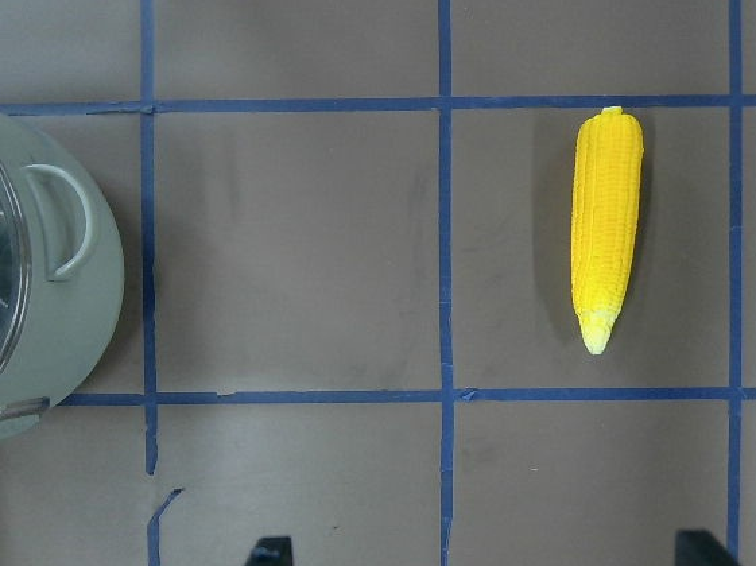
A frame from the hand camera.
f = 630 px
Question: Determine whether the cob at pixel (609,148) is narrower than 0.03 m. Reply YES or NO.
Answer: NO

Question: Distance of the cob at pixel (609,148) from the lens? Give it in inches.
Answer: about 18.2 in

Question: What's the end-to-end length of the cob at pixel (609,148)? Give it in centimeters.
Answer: about 18.8 cm

